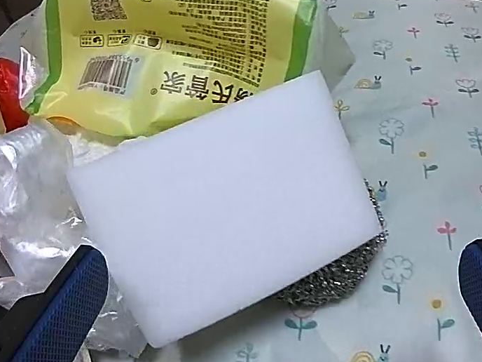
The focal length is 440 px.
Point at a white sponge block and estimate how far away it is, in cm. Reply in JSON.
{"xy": [207, 215], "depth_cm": 14.2}
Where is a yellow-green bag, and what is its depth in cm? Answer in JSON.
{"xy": [121, 57], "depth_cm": 21.6}
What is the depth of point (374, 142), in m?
0.272
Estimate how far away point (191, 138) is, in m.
0.142
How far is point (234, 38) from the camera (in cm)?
20.4
